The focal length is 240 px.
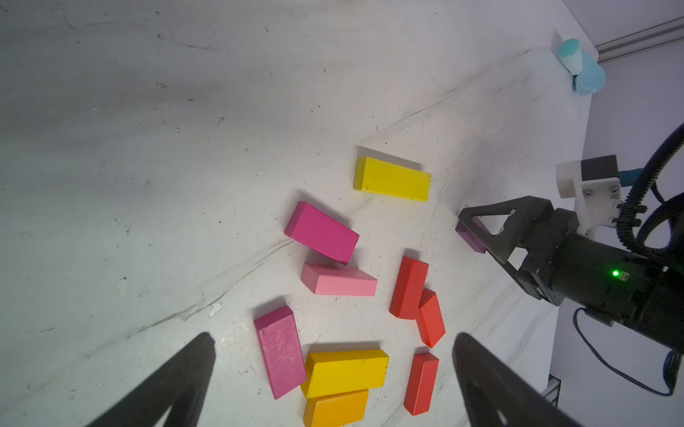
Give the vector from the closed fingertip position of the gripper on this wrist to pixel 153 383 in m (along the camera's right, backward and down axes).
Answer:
(-0.052, 0.027, -0.004)

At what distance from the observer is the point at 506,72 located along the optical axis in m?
0.338

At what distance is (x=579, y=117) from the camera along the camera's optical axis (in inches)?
19.48

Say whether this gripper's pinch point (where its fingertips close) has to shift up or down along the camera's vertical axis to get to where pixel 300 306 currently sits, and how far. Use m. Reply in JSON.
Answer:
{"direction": "down", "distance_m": 0.027}

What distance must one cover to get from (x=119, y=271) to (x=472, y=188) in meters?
0.368

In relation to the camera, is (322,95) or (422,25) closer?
(322,95)

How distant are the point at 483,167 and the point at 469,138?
0.051 meters

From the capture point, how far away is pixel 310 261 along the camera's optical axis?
20.9 centimetres

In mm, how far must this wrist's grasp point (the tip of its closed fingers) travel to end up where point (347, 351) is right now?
161

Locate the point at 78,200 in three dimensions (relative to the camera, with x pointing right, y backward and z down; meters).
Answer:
(-0.143, -0.133, -0.005)

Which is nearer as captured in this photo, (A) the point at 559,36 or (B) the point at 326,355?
(B) the point at 326,355

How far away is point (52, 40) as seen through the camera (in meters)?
0.122

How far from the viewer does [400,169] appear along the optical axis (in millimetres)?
234

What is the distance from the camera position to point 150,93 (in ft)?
0.473

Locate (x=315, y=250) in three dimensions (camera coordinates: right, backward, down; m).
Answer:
(-0.017, -0.196, 0.031)

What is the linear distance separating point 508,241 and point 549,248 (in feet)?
0.106

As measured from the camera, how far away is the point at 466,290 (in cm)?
34.1

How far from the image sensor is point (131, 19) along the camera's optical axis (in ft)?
0.448

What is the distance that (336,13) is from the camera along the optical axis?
7.84 inches

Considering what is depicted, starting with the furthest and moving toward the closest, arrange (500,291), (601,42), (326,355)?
(601,42), (500,291), (326,355)

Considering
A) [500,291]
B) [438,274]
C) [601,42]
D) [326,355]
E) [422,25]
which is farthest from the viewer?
[601,42]

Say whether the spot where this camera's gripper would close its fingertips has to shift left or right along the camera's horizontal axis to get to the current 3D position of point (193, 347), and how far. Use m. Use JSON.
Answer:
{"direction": "left", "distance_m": 0.050}

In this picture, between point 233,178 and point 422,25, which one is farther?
point 422,25

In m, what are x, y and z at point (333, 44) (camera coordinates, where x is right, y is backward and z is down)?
(-0.002, -0.201, -0.130)

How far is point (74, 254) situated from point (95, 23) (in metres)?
0.119

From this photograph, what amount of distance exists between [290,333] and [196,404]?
110mm

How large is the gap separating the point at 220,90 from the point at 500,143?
0.368m
